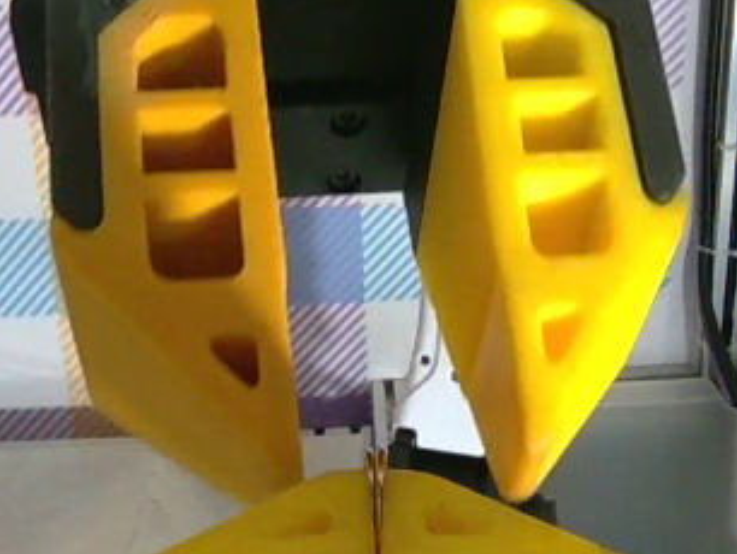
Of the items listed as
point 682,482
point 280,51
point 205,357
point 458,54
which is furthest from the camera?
point 682,482

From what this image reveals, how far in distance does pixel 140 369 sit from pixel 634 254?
0.058 meters

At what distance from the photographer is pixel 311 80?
156mm

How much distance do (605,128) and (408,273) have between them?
689 millimetres

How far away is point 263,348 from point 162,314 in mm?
11

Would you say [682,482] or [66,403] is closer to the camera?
[682,482]

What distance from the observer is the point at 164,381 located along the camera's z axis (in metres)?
0.102

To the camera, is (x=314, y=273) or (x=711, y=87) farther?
(x=314, y=273)

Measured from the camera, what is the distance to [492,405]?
0.394 ft

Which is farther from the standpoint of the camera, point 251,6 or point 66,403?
point 66,403

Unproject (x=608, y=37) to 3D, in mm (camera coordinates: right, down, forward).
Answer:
(32, -32, 122)

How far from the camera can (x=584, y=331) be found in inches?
4.28

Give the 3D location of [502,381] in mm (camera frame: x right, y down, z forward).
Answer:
(16, 12, 116)

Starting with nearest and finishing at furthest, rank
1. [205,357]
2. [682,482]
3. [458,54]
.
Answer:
[205,357], [458,54], [682,482]

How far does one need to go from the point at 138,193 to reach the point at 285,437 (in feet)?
0.103

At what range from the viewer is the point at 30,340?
0.827 metres

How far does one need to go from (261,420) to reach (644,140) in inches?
2.26

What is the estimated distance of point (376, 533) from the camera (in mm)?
80

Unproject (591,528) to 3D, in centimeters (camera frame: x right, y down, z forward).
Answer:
(14.9, 16.7, 65.5)

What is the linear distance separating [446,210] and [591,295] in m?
0.034

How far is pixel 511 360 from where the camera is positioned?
4.34 inches

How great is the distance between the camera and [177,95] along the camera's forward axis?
11.1 cm

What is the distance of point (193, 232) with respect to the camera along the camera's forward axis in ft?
0.355
